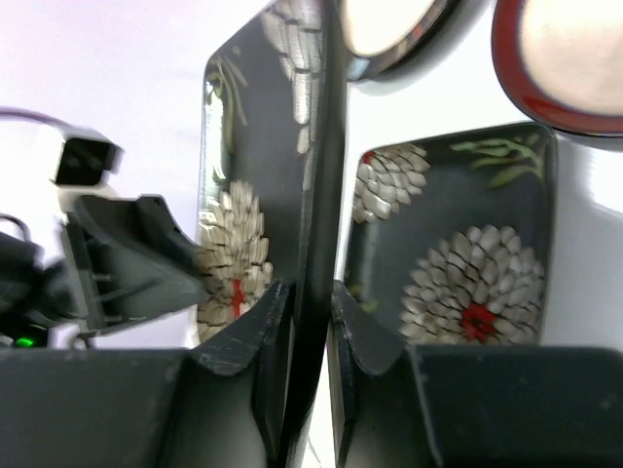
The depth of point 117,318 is twenty-six centimetres.
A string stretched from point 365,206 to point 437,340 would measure fourteen centimetres.
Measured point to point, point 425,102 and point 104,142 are twenty-eight centimetres apart.
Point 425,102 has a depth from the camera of thirty-six centimetres.
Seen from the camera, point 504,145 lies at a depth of twenty-six centimetres.
